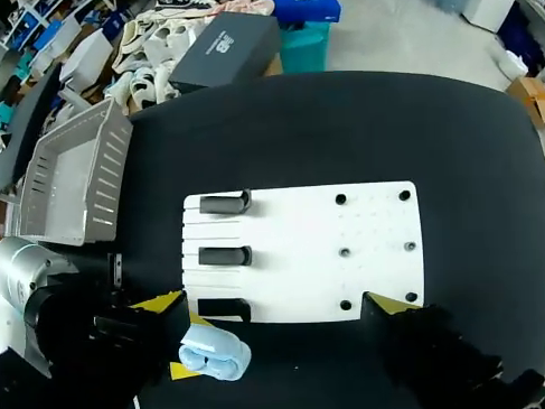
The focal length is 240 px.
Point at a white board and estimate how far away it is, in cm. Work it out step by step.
Position in the image: (299, 279)
Edges: (298, 188), (305, 322)
Size in pixels = √((305 - 298)² + (322 - 188)²) = 134 px
Real size ≈ 15.8 cm
Distance from the camera = focal length × real size / size in pixels = 240 × 15.8 / 134 = 28.3 cm
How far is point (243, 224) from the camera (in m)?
0.28
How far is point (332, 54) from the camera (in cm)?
122.6
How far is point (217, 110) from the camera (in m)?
0.34
